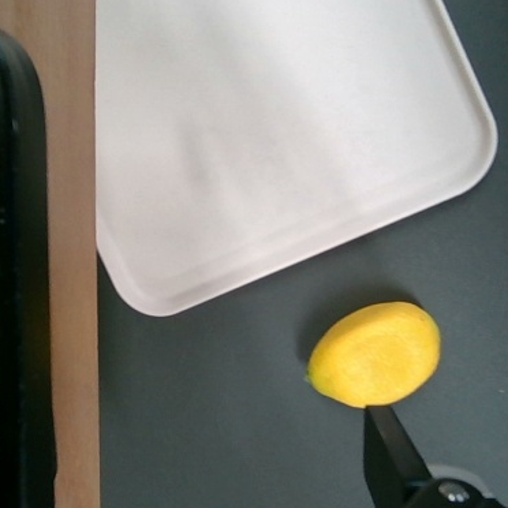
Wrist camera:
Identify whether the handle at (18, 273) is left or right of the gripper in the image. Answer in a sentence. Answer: In the photo, the handle at (18, 273) is found to the left of the gripper.
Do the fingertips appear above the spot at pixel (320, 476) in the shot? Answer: Yes.
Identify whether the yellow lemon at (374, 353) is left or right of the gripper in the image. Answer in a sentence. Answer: In the photo, the yellow lemon at (374, 353) is found to the right of the gripper.
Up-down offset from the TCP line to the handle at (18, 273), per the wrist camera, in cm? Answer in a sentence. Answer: According to the wrist camera, the handle at (18, 273) sits relative to the claw's center line at 5.1 centimeters up.
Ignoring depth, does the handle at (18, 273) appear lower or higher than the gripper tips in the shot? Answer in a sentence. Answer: The handle at (18, 273) is higher in the shot.
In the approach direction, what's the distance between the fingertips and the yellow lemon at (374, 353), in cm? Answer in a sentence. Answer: To be level with the yellow lemon at (374, 353), the gripper must still advance 16.1 centimeters.
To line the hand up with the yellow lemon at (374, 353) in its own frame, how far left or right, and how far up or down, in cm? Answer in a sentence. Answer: The alignment correction needed for the yellow lemon at (374, 353) in the end effector's frame is 9.2 centimeters right and 4.0 centimeters down.
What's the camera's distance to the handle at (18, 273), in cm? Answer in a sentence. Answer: From where the picture was taken, the handle at (18, 273) is about 10.5 centimeters away.
